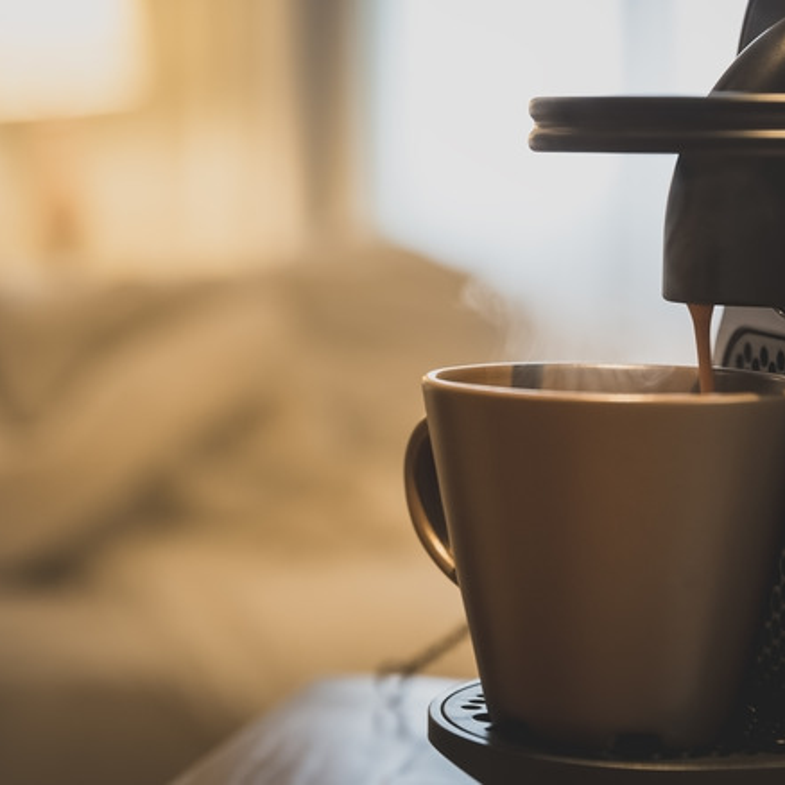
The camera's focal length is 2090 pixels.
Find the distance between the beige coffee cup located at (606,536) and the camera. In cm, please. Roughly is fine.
Somewhere near 45 cm.

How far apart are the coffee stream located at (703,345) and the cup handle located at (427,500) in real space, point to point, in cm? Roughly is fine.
roughly 8 cm

